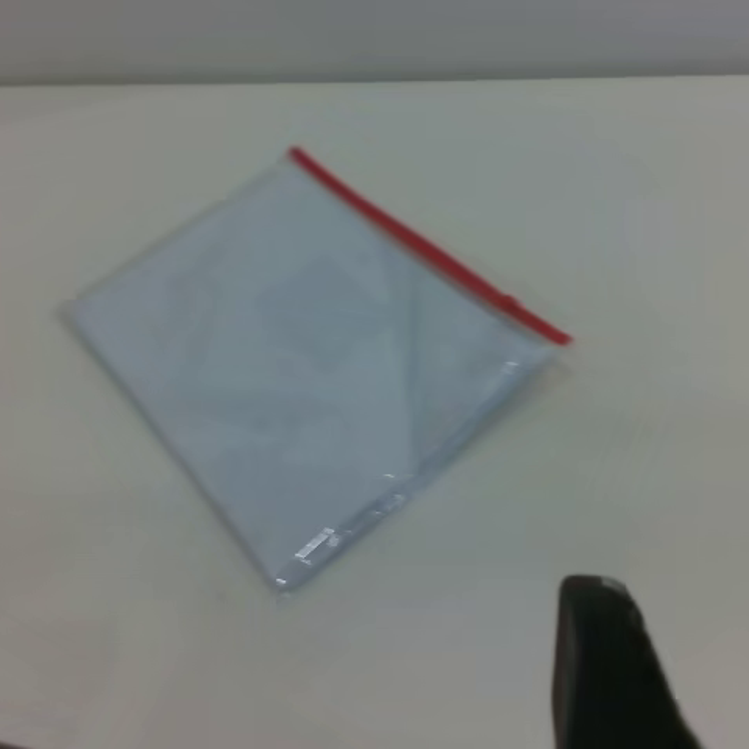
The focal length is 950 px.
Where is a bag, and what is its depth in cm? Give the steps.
Location: (297, 351)
Opposite edges: (173, 454), (438, 248)
Size in the image = √((438 - 173)² + (454 - 248)²) = 336 px
True size ≈ 23.1 cm
Depth = focal length · true size / size in the image = 950 · 23.1 / 336 = 65.3 cm
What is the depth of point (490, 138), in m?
0.723
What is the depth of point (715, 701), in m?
0.468
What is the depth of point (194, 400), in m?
0.643
